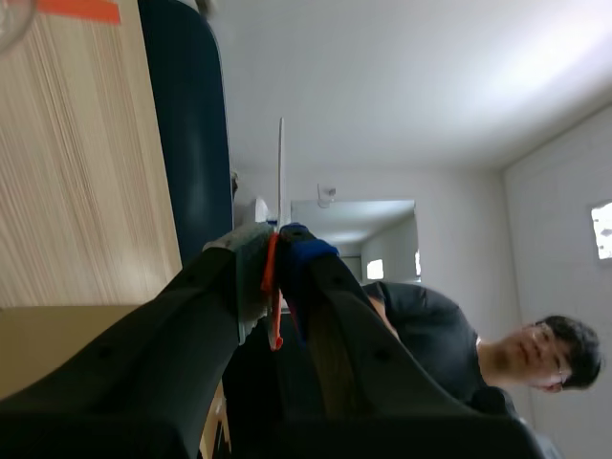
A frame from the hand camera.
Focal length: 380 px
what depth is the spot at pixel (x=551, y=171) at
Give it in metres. roughly 2.31 m
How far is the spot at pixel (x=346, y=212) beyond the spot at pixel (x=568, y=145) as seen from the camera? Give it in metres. roughly 0.81 m
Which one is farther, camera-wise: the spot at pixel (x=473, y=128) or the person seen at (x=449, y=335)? the spot at pixel (x=473, y=128)
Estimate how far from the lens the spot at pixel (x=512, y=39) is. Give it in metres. roughly 1.44 m
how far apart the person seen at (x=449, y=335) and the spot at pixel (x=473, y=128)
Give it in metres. roughly 1.55 m
